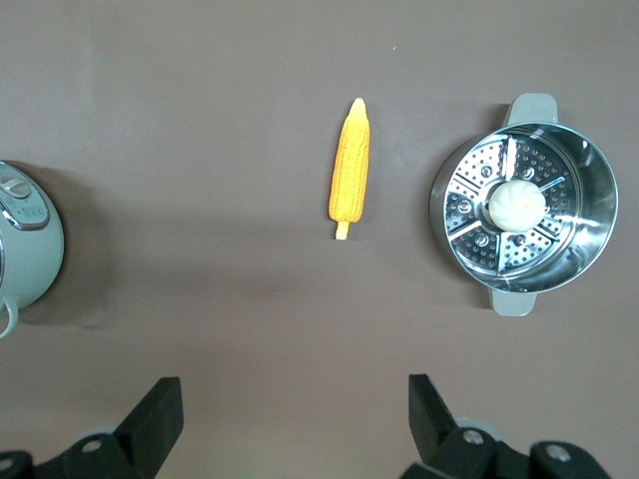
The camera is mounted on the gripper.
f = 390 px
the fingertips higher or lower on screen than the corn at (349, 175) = lower
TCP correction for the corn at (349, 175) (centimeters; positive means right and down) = (5, -11)
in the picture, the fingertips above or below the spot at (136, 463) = above
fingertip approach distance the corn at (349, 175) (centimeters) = 41
